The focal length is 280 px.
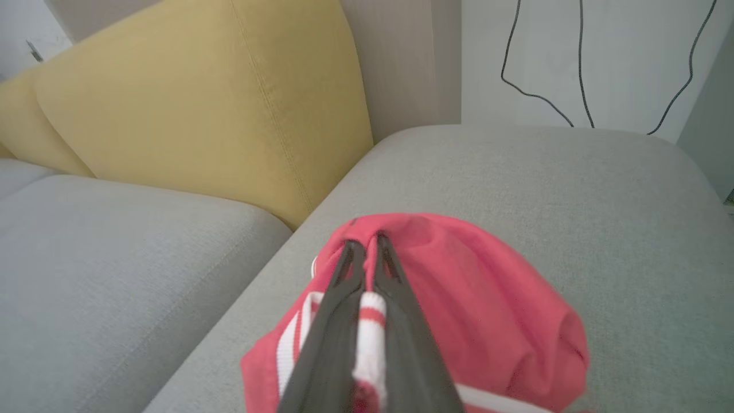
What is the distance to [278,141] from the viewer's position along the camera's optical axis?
473mm

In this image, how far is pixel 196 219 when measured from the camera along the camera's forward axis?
508 millimetres

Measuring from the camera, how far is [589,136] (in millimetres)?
431

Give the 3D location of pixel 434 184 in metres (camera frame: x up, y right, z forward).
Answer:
(0.047, 0.093, 0.390)

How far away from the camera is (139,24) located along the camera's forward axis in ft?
1.630

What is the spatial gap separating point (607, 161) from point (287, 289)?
445 millimetres

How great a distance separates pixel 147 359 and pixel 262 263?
199 millimetres

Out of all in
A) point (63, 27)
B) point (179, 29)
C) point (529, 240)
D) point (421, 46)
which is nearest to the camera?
point (529, 240)

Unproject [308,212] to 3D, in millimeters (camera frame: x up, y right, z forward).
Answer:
(13, -118, 563)

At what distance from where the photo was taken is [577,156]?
38.7 cm

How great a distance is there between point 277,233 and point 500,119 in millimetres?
703

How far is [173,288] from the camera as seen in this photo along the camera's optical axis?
391 mm

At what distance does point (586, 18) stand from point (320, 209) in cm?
72.0

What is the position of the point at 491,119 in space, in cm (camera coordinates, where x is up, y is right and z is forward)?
(29.5, 36.9, 82.5)

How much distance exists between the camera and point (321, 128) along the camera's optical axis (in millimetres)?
524

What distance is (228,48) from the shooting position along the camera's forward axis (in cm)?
39.6

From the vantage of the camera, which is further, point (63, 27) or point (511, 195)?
point (63, 27)

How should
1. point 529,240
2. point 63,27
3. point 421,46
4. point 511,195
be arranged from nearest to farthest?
point 529,240, point 511,195, point 421,46, point 63,27

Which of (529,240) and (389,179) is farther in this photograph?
(389,179)

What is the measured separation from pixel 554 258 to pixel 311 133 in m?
0.418

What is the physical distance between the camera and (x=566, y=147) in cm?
41.0

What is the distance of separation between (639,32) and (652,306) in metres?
0.678

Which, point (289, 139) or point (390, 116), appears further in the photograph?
point (390, 116)
